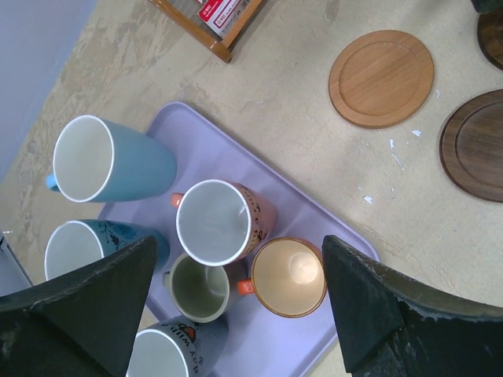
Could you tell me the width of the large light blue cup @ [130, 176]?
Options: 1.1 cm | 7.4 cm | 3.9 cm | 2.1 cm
7.4 cm
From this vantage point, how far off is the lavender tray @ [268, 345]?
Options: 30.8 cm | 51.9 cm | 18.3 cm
30.8 cm
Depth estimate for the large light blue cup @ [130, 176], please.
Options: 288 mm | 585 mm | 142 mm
288 mm
